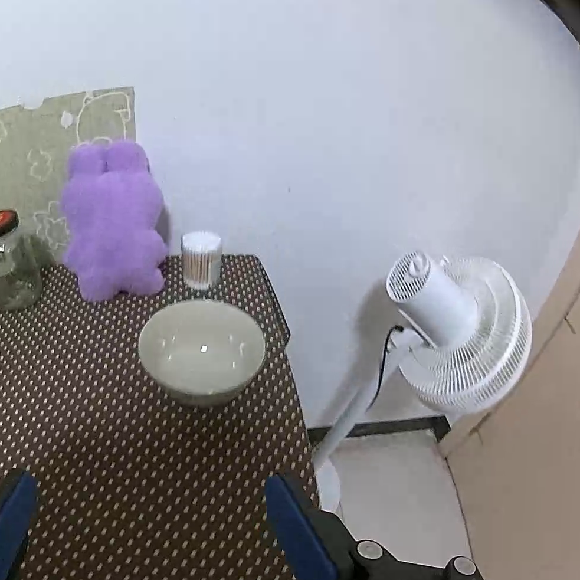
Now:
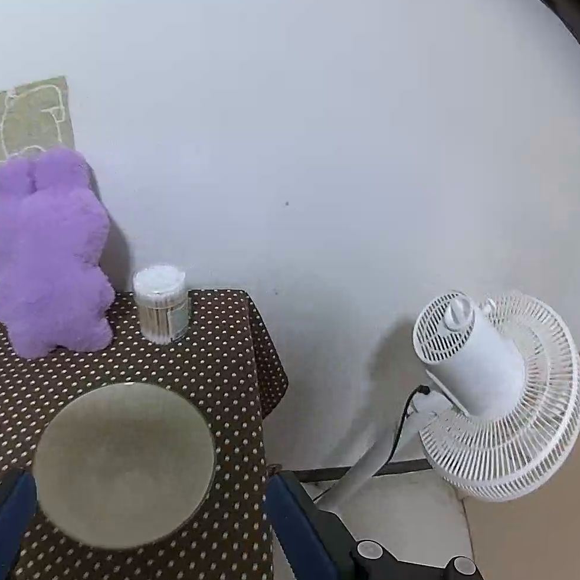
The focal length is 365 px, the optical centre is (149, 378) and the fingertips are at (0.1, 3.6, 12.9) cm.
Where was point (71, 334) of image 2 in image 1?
[132, 281]
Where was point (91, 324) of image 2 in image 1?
[148, 274]
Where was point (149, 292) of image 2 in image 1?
[195, 248]
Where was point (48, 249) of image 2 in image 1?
[118, 215]
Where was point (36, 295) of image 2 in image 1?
[106, 250]
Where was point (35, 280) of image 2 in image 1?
[106, 238]
